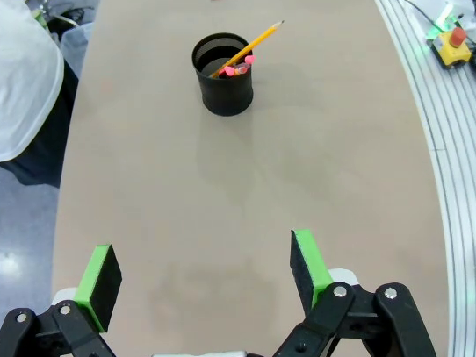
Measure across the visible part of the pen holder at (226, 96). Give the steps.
Real span ≈ 12.5 cm
Opposite edges: (216, 33), (230, 114)
Span in pixels = √((230 − 216)² + (114 − 33)²) = 82 px
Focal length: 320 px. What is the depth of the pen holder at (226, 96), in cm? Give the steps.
Depth = focal length × real span / span in pixels = 320 × 12.5 / 82 = 48.8 cm
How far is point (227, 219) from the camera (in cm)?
43.7
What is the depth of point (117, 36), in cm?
59.8
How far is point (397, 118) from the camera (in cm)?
44.4
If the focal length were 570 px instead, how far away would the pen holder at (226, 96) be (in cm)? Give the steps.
Depth = focal length × real span / span in pixels = 570 × 12.5 / 82 = 86.9 cm
